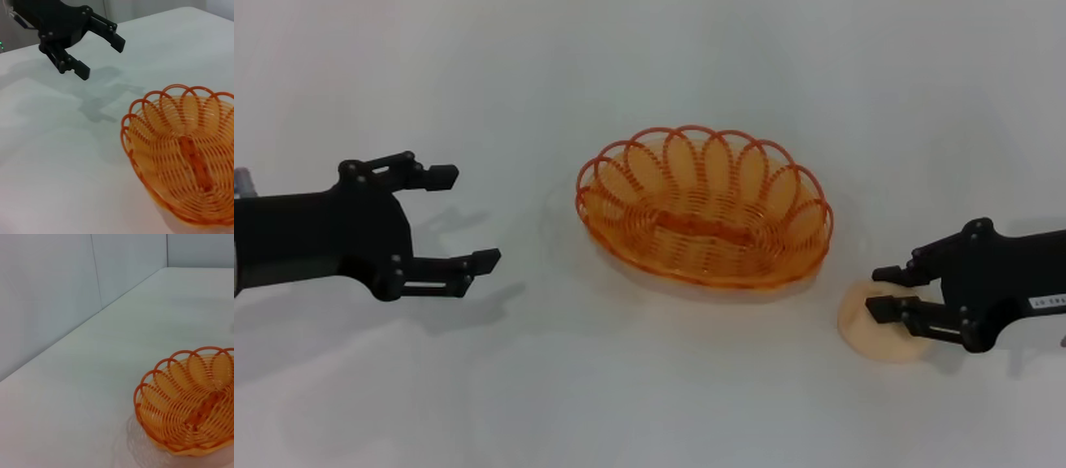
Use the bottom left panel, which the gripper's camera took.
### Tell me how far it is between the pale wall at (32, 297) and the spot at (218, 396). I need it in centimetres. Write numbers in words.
Thirty-two centimetres

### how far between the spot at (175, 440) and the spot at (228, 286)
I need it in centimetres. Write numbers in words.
Fifty-three centimetres

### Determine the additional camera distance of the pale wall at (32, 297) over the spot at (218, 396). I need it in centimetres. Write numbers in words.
Thirteen centimetres

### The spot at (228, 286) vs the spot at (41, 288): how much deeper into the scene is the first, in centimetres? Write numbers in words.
Twenty-three centimetres

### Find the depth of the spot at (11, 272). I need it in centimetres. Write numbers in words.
Forty-four centimetres

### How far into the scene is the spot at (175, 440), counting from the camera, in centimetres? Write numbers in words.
Thirty centimetres

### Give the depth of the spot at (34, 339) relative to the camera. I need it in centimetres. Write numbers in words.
Fifty centimetres

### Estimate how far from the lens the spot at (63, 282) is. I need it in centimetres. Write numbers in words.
Fifty-four centimetres

